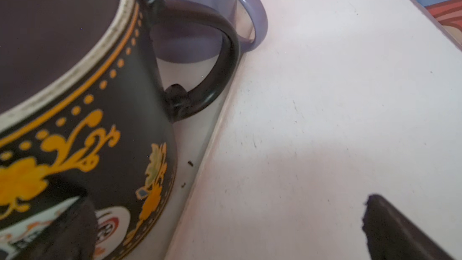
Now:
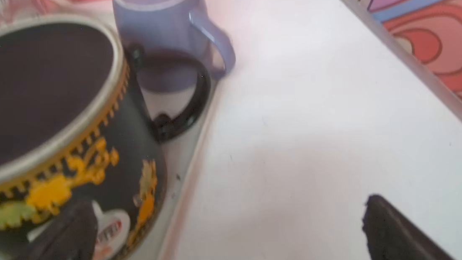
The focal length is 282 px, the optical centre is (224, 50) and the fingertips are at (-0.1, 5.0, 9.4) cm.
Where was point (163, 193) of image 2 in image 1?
[171, 181]
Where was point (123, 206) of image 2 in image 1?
[122, 201]
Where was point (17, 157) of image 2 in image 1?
out of view
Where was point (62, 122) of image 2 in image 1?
[38, 81]
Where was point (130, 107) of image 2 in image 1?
[138, 69]
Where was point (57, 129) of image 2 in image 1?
[28, 90]
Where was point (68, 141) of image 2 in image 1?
[40, 108]
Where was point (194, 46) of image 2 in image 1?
[219, 7]
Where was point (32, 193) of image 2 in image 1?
out of view
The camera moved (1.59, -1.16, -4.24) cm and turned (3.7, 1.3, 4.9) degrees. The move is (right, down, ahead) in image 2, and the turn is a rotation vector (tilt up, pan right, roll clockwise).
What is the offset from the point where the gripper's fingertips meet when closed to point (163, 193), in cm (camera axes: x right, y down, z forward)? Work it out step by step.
Same point in image 1: (171, 181)
Lens distortion: small, but non-square pixels can throw off triangulation
Estimated depth ≈ 19.5 cm
Right of the camera ≈ -4.3 cm
Down from the camera ≈ 9.3 cm
From the fingertips = (right, down, depth) - fingertips = (-4.3, 9.3, 19.5) - (-0.1, 5.0, 9.4) = (-4.2, 4.3, 10.1) cm
Would closing now pinch that exact spot? no
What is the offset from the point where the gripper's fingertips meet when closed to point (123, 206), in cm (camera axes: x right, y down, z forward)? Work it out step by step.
Same point in image 1: (122, 201)
Lens distortion: small
Without the rotation = (122, 201) rotated by (-3.7, -1.3, -4.9) degrees = (125, 236)
Parallax in y = 236 - 206 = 30 px
Pixels from centre = 236 - 50 = 186 px
Depth = (focal length · move down - pixels from centre · move ahead) / parallax = (282 · (-1.16) - 186 · (-4.24)) / 30 = (-327.12 - (-788.64)) / 30 = 461.52 / 30 = 15.4 cm
Right of the camera ≈ -5.5 cm
Down from the camera ≈ 8.0 cm
From the fingertips = (right, down, depth) - fingertips = (-5.5, 8.0, 15.4) - (-0.1, 5.0, 9.4) = (-5.4, 3.0, 6.0) cm
Would closing now pinch that exact spot? no
